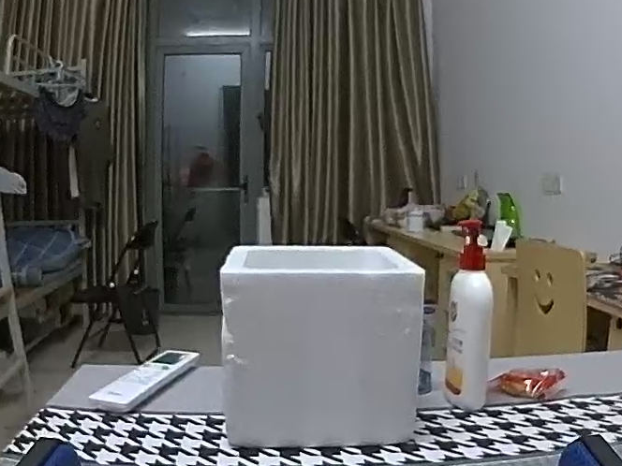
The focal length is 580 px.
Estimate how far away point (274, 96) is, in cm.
391.3
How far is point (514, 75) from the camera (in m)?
2.80
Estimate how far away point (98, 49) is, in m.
3.70
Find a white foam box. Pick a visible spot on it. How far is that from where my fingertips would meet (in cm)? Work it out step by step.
Where the fingertips would meet: pixel (317, 423), depth ≈ 13.1 cm
White foam box: pixel (321, 332), depth ≈ 48.3 cm
Ahead = object depth - fingertip depth = 48.3 - 13.1 = 35.2 cm
Right of the fingertips ≈ 0.3 cm
Down from the fingertips ≈ 1.5 cm
Total distance = √(ahead² + right² + down²) = √(35.2² + 0.3² + 1.5²) = 35.2 cm
